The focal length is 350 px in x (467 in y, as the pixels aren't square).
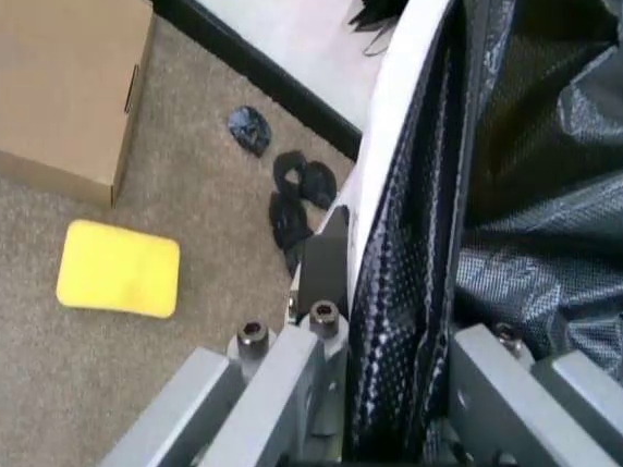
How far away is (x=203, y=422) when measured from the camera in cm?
7.3

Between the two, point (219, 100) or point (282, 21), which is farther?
point (219, 100)

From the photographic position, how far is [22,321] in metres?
0.34

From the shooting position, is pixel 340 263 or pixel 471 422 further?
pixel 340 263

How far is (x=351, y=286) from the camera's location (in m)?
0.10

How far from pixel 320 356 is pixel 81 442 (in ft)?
1.18

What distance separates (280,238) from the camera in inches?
20.07

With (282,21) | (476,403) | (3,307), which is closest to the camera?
(476,403)

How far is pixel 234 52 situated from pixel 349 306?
44.3cm

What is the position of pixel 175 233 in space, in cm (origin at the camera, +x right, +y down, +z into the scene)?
(-16.6, 0.0, 44.1)

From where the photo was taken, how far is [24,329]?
34.0 centimetres

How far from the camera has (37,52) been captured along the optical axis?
1.102 ft

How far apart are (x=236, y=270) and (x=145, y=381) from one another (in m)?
0.14

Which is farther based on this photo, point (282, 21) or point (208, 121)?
point (208, 121)

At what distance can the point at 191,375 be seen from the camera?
0.08m

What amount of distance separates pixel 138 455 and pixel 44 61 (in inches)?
15.05

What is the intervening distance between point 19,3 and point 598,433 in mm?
465

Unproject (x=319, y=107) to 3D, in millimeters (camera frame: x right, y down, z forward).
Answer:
(13, -140, 521)

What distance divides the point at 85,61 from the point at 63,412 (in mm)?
255

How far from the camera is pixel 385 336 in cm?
8.4

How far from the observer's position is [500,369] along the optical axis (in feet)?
0.24

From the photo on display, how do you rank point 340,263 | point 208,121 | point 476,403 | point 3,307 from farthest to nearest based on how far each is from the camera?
point 208,121 → point 3,307 → point 340,263 → point 476,403

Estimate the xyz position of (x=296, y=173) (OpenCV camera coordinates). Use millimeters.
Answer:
(-21, -69, 546)
